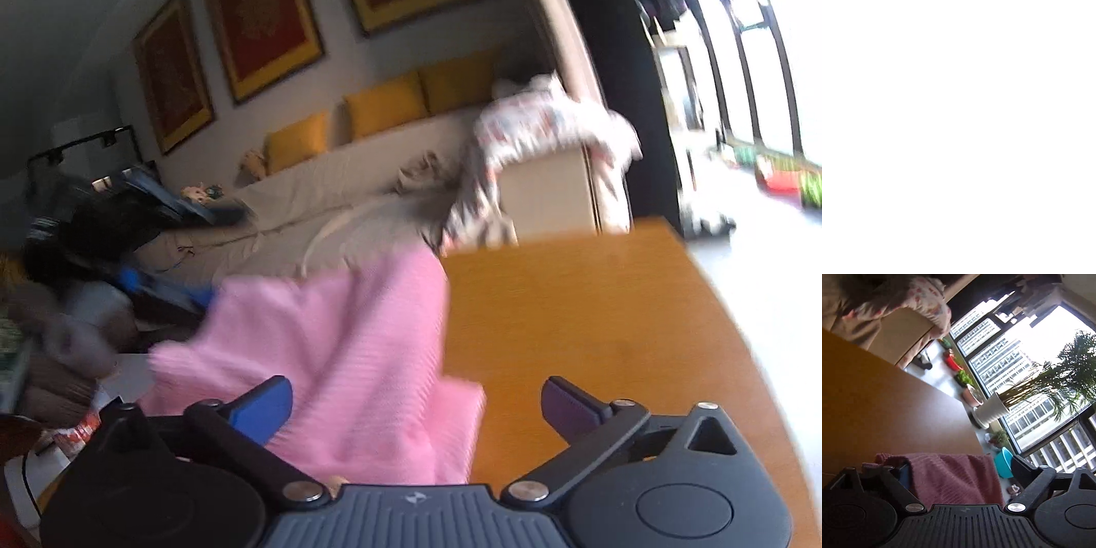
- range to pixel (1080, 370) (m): 1.61
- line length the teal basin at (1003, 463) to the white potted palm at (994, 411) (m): 0.61
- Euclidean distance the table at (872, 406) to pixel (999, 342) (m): 2.87
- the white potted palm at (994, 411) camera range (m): 1.99
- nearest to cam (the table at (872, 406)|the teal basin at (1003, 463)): table
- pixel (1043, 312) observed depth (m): 1.83
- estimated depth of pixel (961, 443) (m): 0.40
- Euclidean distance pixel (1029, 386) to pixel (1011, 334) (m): 1.25
